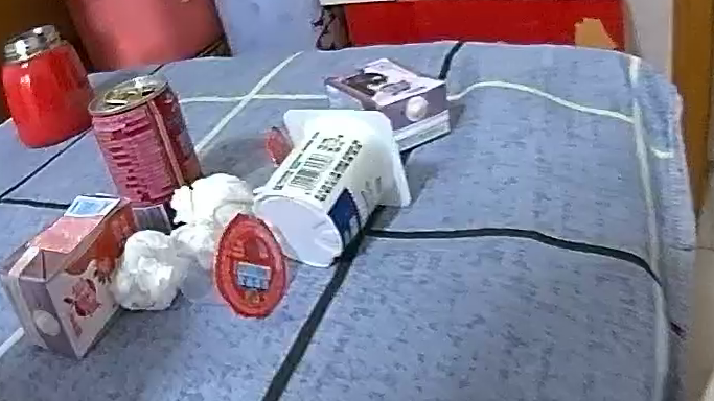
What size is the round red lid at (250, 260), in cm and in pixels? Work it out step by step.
Actual span ~ 4.7 cm
Endpoints: (250, 214), (250, 317)
Span in pixels = 317 - 214 = 103 px
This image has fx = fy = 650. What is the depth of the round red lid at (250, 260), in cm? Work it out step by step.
Distance from the camera = focal length * actual span / span in pixels = 650 * 4.7 / 103 = 29.7 cm
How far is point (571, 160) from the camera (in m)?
0.334
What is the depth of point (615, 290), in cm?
25.2
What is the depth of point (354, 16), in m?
0.857
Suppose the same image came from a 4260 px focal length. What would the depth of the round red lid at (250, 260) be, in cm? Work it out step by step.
Distance from the camera = focal length * actual span / span in pixels = 4260 * 4.7 / 103 = 194.4 cm
